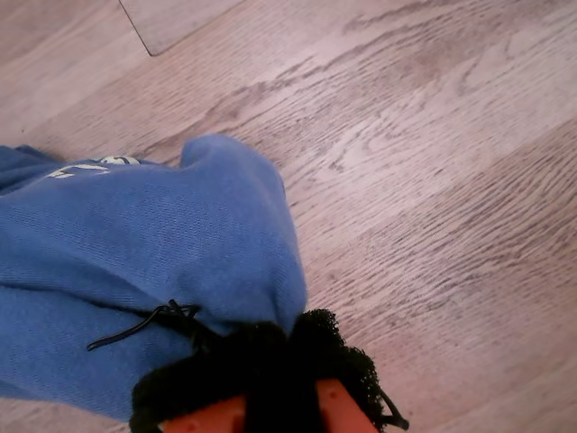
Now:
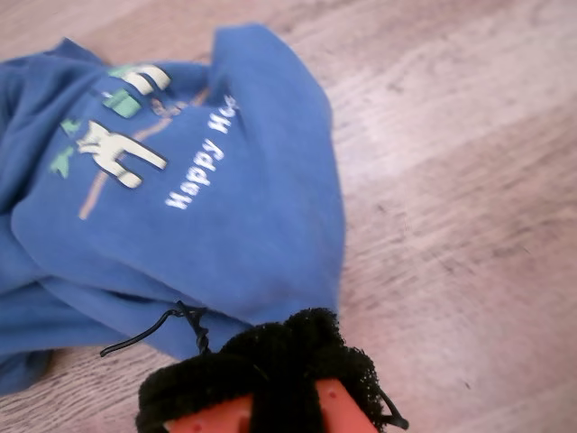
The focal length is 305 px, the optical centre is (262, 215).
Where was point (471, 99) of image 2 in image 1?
[402, 172]
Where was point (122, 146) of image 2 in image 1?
moved
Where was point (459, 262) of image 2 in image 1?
[399, 317]
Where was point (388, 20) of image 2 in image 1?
[324, 97]
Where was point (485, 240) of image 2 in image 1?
[420, 297]
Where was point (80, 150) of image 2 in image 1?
moved
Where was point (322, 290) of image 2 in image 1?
hidden
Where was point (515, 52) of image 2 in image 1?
[441, 122]
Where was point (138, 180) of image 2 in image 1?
moved
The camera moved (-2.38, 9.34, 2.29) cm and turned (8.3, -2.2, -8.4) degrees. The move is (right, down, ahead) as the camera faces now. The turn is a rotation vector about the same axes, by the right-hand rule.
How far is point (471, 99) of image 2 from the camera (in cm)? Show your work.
Same point in image 1: (402, 172)
Lens distortion: small
With the camera's turn undone = (402, 172) rotated by (-8.3, 2.2, 8.4) degrees = (417, 238)
Disparity in y = 238 - 99 = 139 px
Pixels from centre = 238 - 215 = 23 px
Depth = (focal length × move down - pixels from centre × move ahead) / disparity = (305 × 9.34 - 23 × 2.29) / 139 = (2848.7 - 52.67) / 139 = 2796.03 / 139 = 20.1 cm
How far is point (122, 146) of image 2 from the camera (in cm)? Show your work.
Same point in image 1: it moved, so can't triangulate
Depth by eye ≈ 14.8 cm
